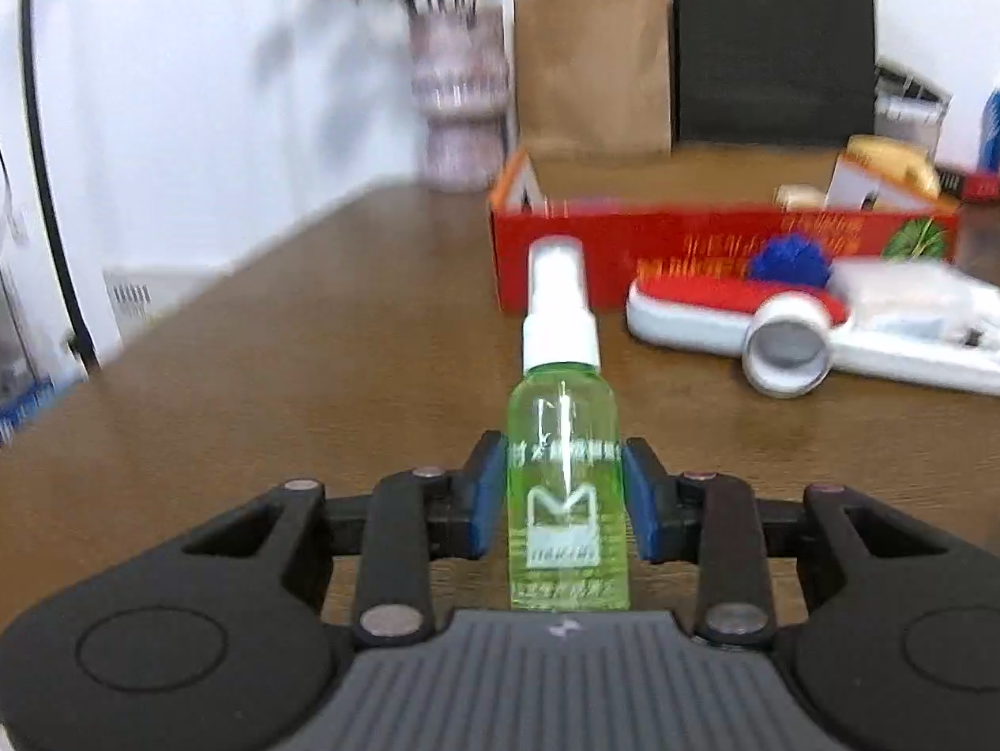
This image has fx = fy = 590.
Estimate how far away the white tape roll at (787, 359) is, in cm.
29.5
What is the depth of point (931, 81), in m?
0.711
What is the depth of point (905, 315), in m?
0.301
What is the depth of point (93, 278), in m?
1.051
